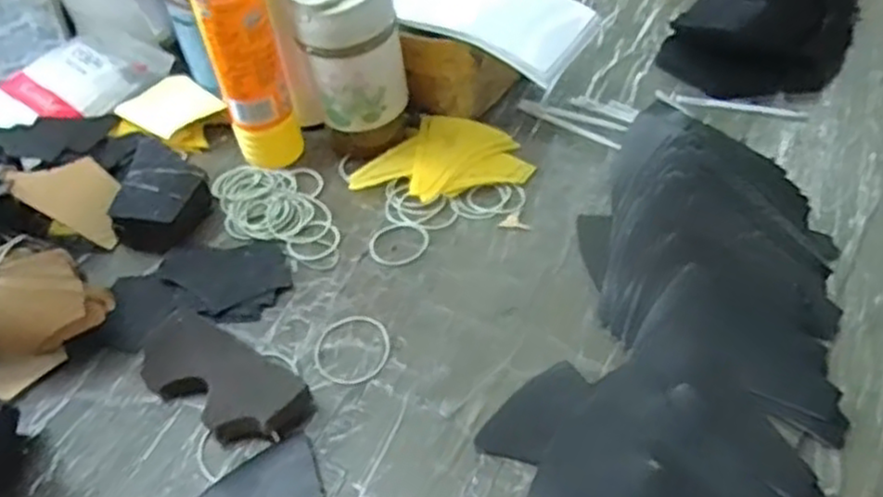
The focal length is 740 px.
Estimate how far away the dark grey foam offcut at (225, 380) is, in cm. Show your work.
Edge pixels: (146, 337), (292, 429)
Real size ≈ 11.7 cm
Size in pixels = √((292 - 146)² + (429 - 337)²) = 173 px
Distance from the camera = focal length × real size / size in pixels = 740 × 11.7 / 173 = 50.0 cm
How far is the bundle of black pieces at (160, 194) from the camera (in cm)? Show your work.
Edge pixels: (184, 159), (126, 245)
Real size ≈ 8.6 cm
Size in pixels = √((184 - 126)² + (245 - 159)²) = 104 px
Distance from the camera = focal length × real size / size in pixels = 740 × 8.6 / 104 = 61.2 cm
